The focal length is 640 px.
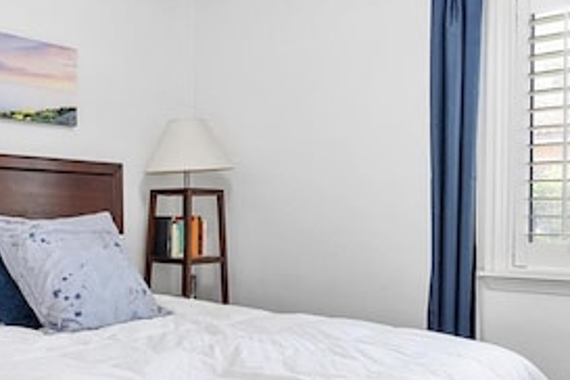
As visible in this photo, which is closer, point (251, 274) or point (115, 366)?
point (115, 366)

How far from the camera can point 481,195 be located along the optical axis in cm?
301

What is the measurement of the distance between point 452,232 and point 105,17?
211 centimetres

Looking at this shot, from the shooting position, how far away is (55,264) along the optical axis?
2.18 meters

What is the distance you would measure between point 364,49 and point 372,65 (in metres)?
0.10

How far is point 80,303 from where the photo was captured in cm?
214

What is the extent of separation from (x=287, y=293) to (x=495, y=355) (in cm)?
176

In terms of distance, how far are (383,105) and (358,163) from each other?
311 mm

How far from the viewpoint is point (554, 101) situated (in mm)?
2894

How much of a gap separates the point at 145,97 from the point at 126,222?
75cm

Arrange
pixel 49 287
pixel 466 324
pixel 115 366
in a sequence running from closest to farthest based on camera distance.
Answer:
pixel 115 366 < pixel 49 287 < pixel 466 324

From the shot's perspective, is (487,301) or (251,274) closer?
(487,301)

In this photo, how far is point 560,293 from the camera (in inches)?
112

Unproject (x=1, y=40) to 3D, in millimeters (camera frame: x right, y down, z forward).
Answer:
(-1339, -706, 2877)

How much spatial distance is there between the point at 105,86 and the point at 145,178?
0.58m

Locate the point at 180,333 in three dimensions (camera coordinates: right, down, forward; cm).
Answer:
(-34, 47, 204)

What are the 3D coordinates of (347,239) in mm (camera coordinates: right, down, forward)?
(301, 256, 3377)

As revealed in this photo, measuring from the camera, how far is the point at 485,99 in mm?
3006

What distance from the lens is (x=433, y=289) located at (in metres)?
3.00

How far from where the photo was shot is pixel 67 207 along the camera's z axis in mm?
3040

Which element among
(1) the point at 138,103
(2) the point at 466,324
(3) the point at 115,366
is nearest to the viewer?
(3) the point at 115,366

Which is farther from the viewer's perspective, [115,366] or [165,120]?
[165,120]

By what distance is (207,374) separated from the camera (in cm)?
158
